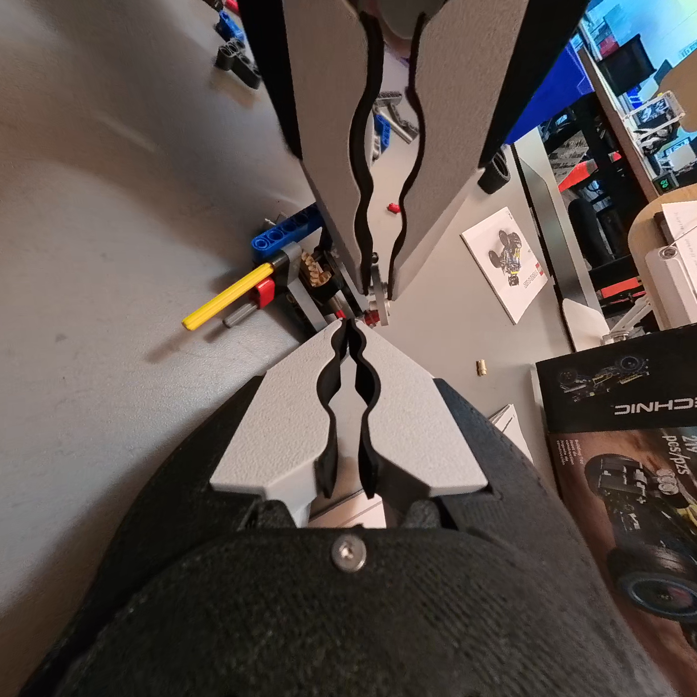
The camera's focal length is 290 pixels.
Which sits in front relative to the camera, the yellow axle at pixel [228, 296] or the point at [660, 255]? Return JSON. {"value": "yellow axle at pixel [228, 296]"}
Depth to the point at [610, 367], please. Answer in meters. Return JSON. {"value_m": 0.234}
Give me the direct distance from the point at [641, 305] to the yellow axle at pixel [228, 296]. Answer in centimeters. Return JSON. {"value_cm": 43.1}
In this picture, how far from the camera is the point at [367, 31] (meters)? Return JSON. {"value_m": 0.082}
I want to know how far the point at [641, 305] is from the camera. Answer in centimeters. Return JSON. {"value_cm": 32.5}
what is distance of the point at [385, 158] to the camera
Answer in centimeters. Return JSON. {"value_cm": 24.5}
